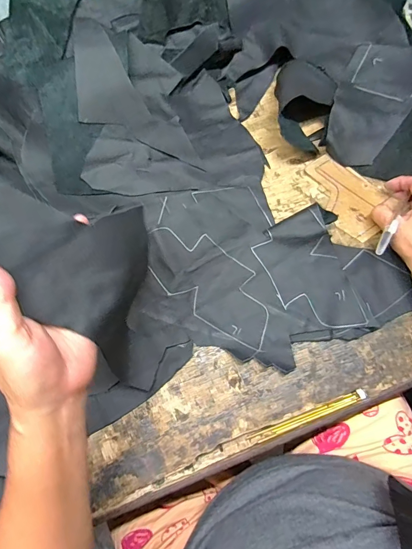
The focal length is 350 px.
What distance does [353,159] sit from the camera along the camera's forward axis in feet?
1.54

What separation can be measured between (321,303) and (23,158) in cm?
40.2

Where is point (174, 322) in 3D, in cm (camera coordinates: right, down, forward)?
(-3.7, 5.7, 41.3)

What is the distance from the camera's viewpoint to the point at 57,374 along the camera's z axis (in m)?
0.23

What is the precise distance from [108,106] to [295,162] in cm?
26.1

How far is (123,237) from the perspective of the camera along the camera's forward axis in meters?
0.29

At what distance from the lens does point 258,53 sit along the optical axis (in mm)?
502

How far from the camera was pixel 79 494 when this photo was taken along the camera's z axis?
0.27 meters

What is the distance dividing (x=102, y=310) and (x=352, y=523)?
11.25 inches

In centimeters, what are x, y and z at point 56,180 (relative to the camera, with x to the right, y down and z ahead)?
(-18.6, -11.7, 43.9)

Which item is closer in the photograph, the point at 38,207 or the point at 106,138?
the point at 38,207

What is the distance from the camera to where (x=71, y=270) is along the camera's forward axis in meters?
0.26

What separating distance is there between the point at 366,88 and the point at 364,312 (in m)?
0.31

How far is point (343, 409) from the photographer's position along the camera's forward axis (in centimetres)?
39.6

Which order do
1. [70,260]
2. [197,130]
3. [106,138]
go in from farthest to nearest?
[197,130] > [106,138] > [70,260]

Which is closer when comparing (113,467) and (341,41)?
(113,467)

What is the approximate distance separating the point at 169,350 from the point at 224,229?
0.16 metres

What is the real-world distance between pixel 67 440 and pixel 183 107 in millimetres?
439

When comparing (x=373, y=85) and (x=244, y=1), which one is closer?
(x=373, y=85)

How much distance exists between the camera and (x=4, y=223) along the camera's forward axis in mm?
227

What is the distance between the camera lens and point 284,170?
1.585 feet

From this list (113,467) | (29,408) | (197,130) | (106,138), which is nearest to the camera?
(29,408)

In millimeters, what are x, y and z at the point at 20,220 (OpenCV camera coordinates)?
(-122, -35, 233)
